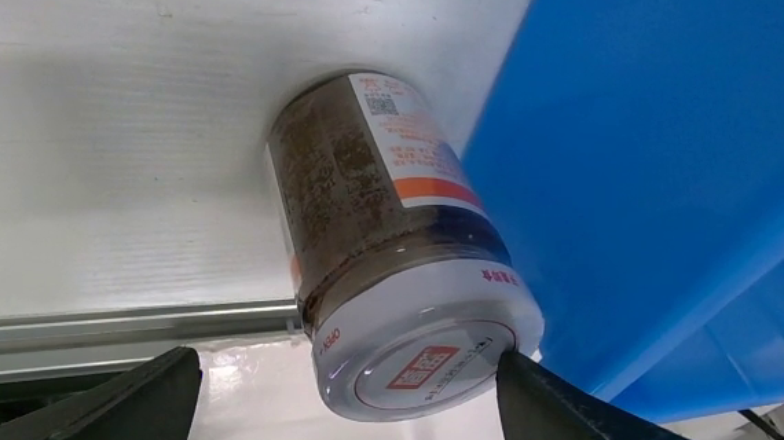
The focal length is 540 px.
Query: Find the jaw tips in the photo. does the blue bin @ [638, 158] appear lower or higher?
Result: higher
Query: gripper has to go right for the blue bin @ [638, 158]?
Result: yes
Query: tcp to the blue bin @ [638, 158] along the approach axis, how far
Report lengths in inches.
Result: 1.0
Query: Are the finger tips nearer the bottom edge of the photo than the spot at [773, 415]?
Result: no
